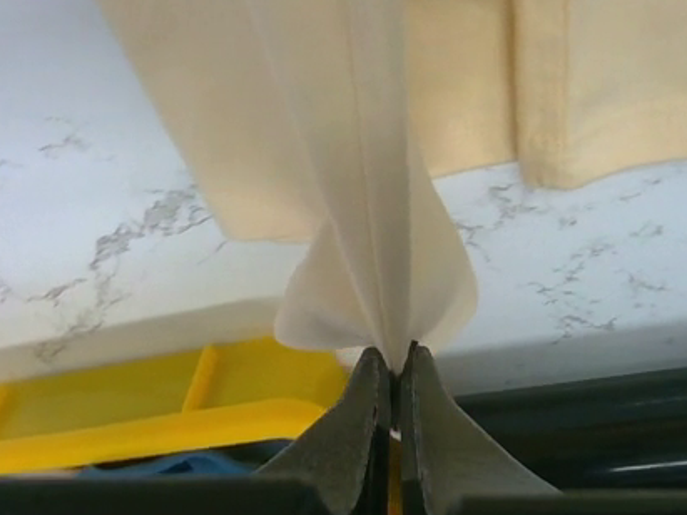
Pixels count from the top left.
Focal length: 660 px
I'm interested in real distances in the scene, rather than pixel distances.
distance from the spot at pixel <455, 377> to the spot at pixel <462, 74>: 15.9 cm.
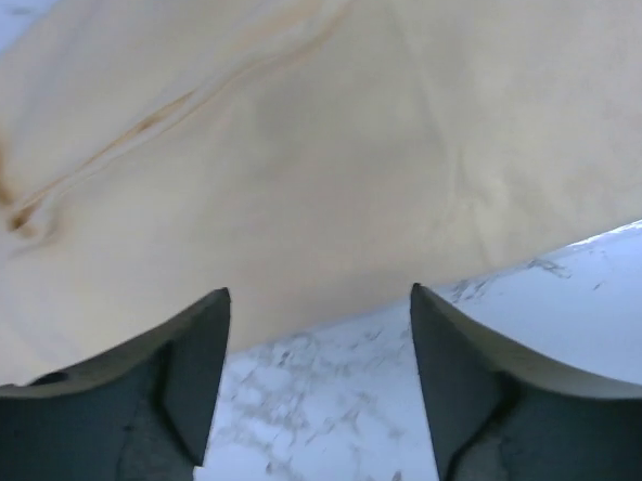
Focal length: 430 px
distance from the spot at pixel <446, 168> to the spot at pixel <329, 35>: 8.6 cm.
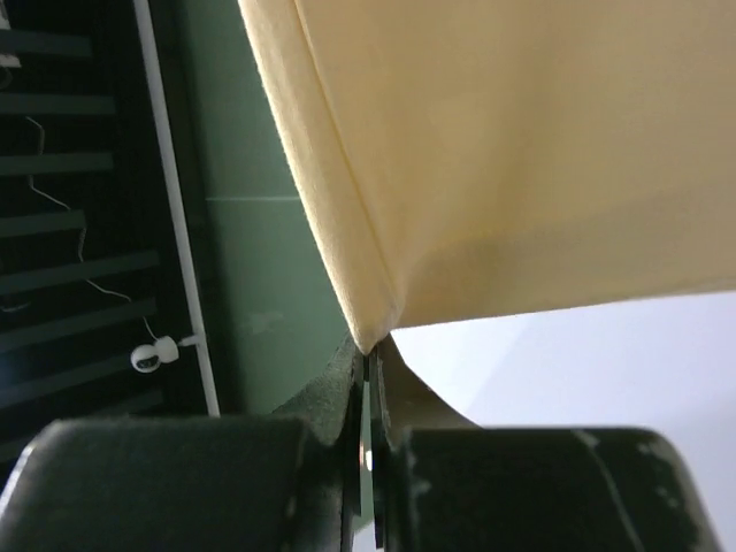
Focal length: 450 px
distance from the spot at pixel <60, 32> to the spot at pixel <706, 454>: 173.9 cm.
